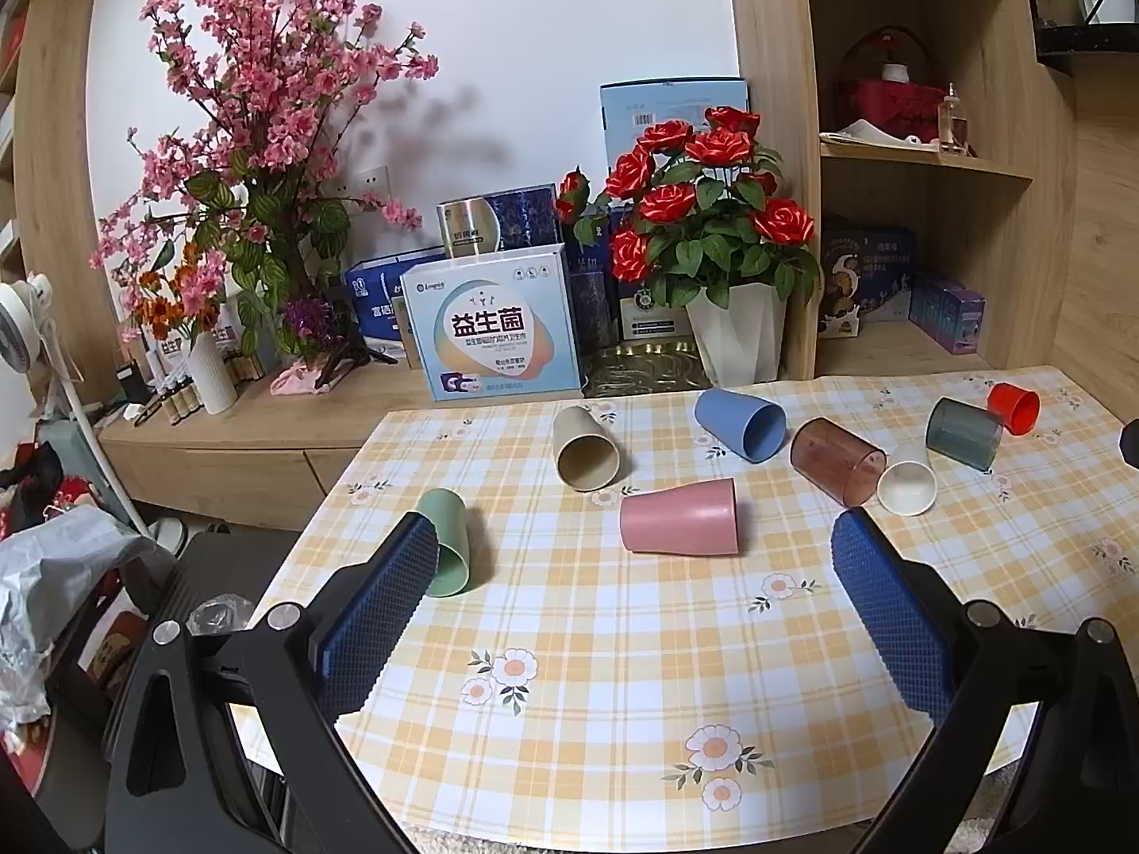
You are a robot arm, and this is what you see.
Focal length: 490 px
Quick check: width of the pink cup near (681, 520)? It's about 63 mm across.
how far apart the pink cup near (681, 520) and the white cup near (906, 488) Just about 252 mm.
